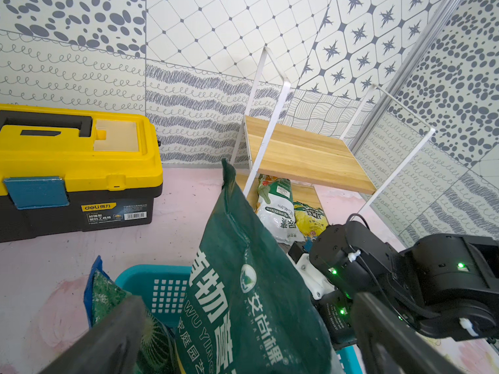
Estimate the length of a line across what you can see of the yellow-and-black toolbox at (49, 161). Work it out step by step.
Real span ≈ 21.4 cm
Opposite edges: (49, 108), (49, 233)
Span in the image = 233 - 108 = 125 px
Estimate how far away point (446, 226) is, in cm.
68.1
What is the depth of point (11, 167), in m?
0.31
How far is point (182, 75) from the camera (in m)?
0.54
